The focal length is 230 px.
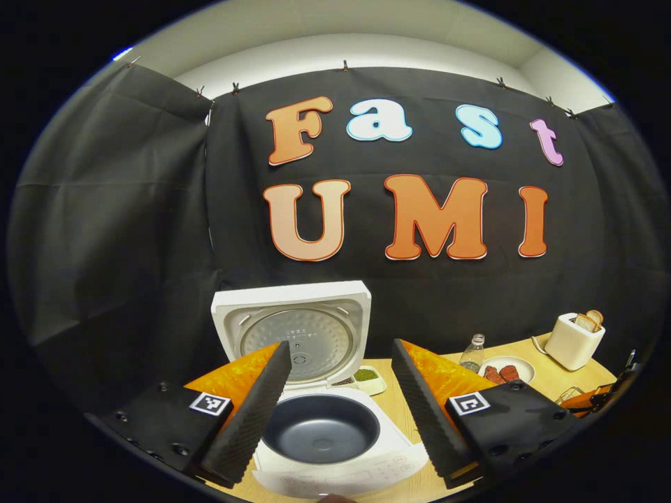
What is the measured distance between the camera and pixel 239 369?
99 millimetres

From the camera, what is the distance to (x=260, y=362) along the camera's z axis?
11.1 centimetres

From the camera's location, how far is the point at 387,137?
648 mm

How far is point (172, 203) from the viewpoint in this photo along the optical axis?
650 millimetres

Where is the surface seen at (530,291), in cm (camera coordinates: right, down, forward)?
(70.6, 16.2, 57.0)

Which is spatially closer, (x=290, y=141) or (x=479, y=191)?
(x=479, y=191)

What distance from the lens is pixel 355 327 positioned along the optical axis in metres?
0.33

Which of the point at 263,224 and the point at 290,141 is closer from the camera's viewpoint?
the point at 290,141

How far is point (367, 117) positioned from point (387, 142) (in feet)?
0.47

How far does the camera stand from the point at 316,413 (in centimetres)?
34.5

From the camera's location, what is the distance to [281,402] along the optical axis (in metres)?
0.31

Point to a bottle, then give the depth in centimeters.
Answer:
(472, 354), 38.7 centimeters

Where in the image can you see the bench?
(525, 349)

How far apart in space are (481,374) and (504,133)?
3.072ft

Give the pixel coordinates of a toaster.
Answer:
(573,340)

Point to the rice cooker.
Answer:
(320,436)

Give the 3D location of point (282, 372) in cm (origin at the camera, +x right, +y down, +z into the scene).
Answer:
(-3.5, 8.8, 12.1)

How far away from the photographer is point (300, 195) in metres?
0.77

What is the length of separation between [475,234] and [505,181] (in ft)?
0.82

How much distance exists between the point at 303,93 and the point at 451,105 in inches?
23.33
